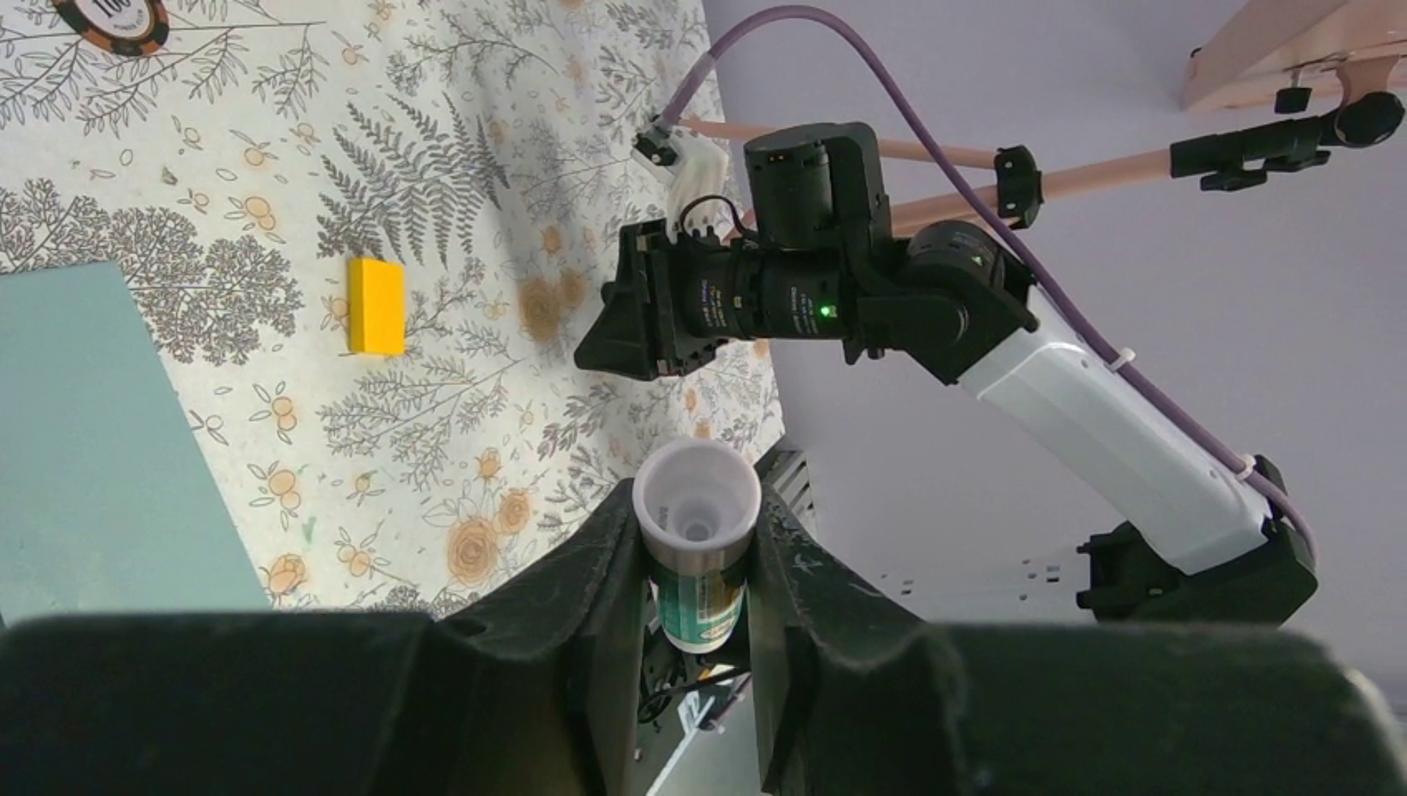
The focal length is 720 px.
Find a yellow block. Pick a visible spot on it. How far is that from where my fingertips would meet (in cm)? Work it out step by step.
Where the fingertips would meet: at (696, 495), depth ≈ 14.9 cm
Yellow block: at (374, 277), depth ≈ 37.7 cm
Forward = object depth - fingertip depth = 37.7 - 14.9 = 22.8 cm
Right of the fingertips ≈ -17.5 cm
Down from the fingertips ≈ -8.7 cm
Total distance = √(forward² + right² + down²) = √(22.8² + (-17.5)² + (-8.7)²) = 30.0 cm
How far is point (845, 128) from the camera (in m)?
0.369
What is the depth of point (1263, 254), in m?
0.641
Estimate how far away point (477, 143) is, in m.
0.463
